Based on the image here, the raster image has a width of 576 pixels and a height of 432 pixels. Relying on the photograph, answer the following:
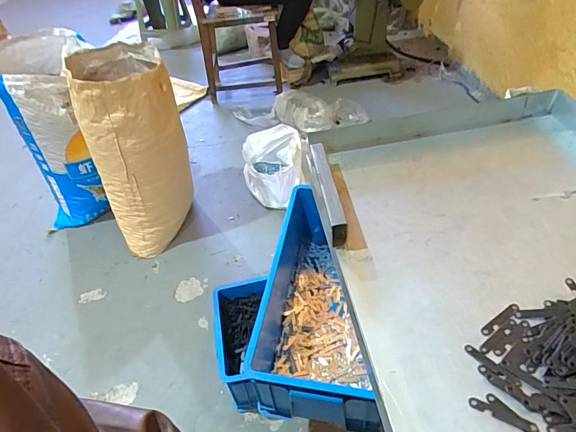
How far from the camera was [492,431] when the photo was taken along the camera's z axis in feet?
1.105

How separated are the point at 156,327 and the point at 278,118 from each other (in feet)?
4.624

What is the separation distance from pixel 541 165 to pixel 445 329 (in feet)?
1.068

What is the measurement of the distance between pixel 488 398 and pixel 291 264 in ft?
2.929

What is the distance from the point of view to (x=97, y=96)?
3.999 ft

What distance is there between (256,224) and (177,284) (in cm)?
41.1

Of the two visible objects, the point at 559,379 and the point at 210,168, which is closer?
the point at 559,379

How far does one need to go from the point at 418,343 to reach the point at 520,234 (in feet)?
0.662

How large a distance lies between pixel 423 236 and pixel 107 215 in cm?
159.0

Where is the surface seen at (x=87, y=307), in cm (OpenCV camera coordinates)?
(-76.0, 34.6, 151.2)

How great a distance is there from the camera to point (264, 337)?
1053 mm

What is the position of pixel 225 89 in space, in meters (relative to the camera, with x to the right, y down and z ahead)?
(-0.427, -0.856, 2.732)

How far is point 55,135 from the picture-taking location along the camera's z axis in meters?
1.465

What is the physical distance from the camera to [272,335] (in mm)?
1064

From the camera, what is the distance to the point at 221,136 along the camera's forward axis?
2297 millimetres

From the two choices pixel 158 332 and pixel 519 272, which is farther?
pixel 158 332

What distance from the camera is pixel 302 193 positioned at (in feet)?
3.934

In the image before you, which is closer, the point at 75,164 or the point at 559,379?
the point at 559,379

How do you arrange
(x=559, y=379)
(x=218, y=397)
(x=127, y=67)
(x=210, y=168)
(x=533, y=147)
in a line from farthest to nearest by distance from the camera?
1. (x=210, y=168)
2. (x=127, y=67)
3. (x=218, y=397)
4. (x=533, y=147)
5. (x=559, y=379)

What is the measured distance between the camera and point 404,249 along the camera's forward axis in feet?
1.600

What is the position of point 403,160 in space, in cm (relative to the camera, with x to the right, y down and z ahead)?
(17.6, -8.5, 61.9)

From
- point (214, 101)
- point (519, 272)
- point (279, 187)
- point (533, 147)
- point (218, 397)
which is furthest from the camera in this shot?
point (214, 101)

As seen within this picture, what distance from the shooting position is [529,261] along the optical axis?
17.88 inches
